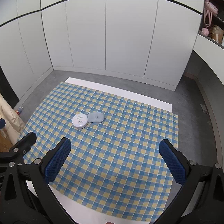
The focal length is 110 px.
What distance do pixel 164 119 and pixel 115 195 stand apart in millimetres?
318

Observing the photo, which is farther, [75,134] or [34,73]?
[34,73]

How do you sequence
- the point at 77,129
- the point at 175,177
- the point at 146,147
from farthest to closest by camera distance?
the point at 77,129, the point at 146,147, the point at 175,177

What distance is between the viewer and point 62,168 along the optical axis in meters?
0.264

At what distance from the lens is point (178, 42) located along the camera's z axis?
0.697 metres

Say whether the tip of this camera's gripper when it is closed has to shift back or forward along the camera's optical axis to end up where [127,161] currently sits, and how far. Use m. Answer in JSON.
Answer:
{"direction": "forward", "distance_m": 0.158}

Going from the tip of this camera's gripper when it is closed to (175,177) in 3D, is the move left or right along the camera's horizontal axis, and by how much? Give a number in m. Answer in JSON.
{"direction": "right", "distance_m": 0.048}

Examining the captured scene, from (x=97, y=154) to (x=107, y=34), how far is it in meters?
1.068

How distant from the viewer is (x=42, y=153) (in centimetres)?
28.4

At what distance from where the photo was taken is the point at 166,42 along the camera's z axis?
2.471 ft

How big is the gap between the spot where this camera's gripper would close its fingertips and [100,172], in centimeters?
19.9

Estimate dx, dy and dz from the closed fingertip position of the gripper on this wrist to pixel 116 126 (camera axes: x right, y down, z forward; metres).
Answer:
(0.010, 0.017, 0.230)

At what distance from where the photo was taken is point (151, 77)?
113.3 cm

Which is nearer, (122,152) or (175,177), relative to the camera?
(175,177)

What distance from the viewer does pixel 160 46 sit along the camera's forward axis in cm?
81.1

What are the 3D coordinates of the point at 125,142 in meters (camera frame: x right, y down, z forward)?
(0.044, 0.096, 0.325)

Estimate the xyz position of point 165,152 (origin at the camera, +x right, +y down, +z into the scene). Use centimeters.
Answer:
(5.2, 4.0, 9.0)

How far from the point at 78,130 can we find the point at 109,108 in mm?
142

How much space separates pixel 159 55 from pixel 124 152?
3.326 feet

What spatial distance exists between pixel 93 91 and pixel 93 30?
2.807 feet

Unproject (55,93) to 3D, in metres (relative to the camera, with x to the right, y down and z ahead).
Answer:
(-0.273, -0.090, 0.456)

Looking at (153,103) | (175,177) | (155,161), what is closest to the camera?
(175,177)

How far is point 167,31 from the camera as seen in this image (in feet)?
2.186

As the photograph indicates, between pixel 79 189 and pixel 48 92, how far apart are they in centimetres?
120.5

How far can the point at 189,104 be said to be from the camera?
1046mm

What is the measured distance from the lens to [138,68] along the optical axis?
1.092 m

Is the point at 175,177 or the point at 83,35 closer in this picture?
the point at 175,177
